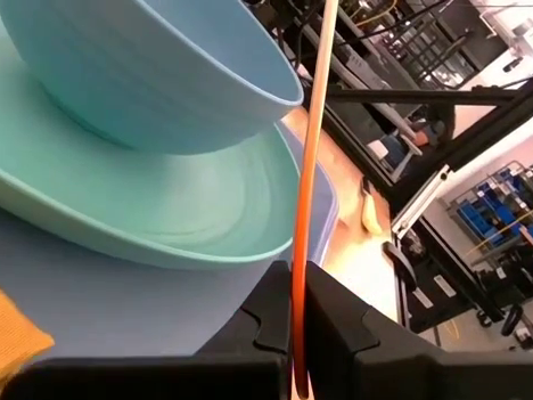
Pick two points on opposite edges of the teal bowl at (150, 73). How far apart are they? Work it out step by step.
True span ≈ 12.8 cm
Edges: (37, 77), (296, 77)
Apparent span = 296 − 37 = 259 px
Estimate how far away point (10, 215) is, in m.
0.13
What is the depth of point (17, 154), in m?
0.14
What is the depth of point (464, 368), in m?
0.04
